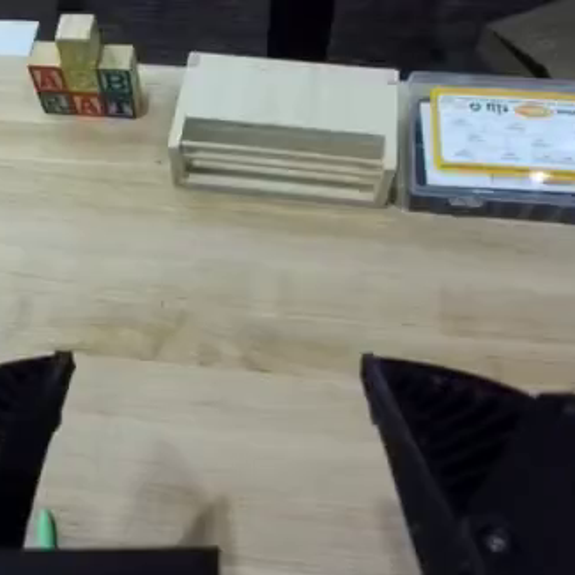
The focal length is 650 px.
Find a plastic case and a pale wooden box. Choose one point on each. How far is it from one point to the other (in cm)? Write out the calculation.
Plastic case: at (515, 195), depth: about 52.2 cm
Pale wooden box: at (283, 124), depth: about 53.6 cm
Difference in the image plane: about 19.5 cm
Depth difference = 53.6 - 52.2 = 1.4 cm
Distance = sqrt(difference in the image plane^2 + depth difference^2) = sqrt(19.5^2 + 1.4^2) = 19.6 cm
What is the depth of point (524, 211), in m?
0.538
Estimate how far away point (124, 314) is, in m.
0.517
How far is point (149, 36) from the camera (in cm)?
193.4
